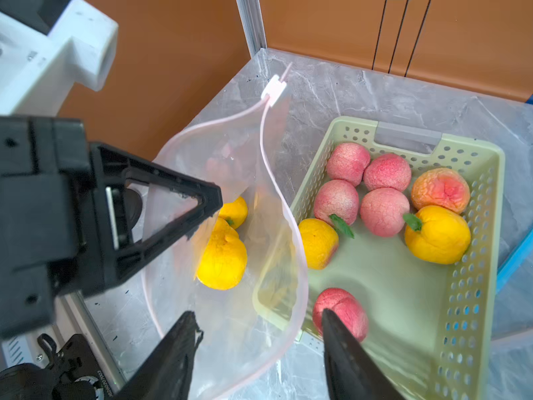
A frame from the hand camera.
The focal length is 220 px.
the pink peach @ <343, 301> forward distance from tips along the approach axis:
0.119 metres.
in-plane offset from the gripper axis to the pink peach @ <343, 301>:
Right: 0.097 metres, down: 0.130 metres.
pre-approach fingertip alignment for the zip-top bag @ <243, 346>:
Left: 0.023 metres, down: 0.225 metres.
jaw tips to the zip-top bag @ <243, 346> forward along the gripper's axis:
0.128 metres.
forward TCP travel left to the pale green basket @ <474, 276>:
0.115 metres.
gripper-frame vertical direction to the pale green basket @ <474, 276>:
Down.
